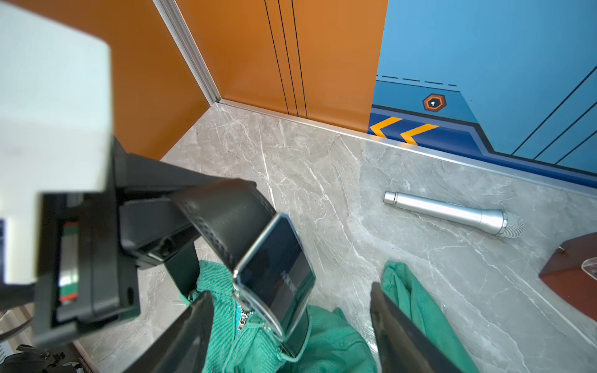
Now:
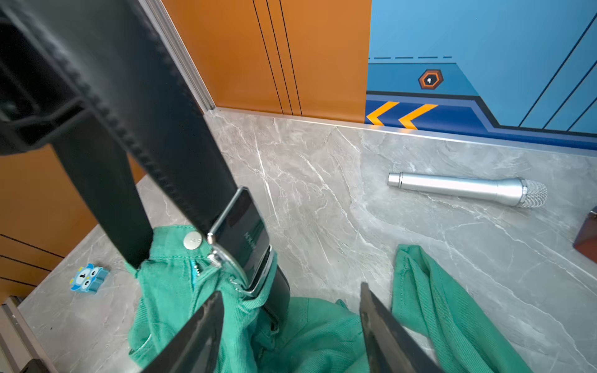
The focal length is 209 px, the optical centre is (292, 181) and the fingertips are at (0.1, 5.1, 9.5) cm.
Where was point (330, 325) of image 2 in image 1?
[325, 334]
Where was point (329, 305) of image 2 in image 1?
[326, 313]
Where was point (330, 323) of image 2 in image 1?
[326, 332]
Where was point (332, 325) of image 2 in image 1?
[328, 334]
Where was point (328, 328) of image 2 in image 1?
[324, 337]
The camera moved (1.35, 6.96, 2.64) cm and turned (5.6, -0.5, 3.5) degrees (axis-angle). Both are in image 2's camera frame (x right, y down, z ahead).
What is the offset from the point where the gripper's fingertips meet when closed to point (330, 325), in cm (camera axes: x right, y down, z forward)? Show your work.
Same point in image 1: (325, 334)
Lens distortion: small, but non-square pixels can throw off triangulation
Depth by eye ≈ 28.4 cm
Right of the camera ≈ 5.2 cm
Down from the camera ≈ 18.2 cm
Offset = (right, down, depth) - fingertips = (5.2, 18.2, 28.4) - (0.1, 5.1, 9.5) = (5.1, 13.1, 18.9) cm
Would the fingertips close on that exact spot? no
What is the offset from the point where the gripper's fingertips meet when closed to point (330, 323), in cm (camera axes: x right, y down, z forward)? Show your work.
Same point in image 1: (326, 332)
Lens distortion: small, but non-square pixels can throw off triangulation
Depth by eye ≈ 28.7 cm
Right of the camera ≈ 5.2 cm
Down from the camera ≈ 18.2 cm
Offset = (right, down, depth) - fingertips = (5.2, 18.2, 28.7) - (0.1, 5.1, 9.5) = (5.1, 13.1, 19.2) cm
Would the fingertips close on that exact spot? no
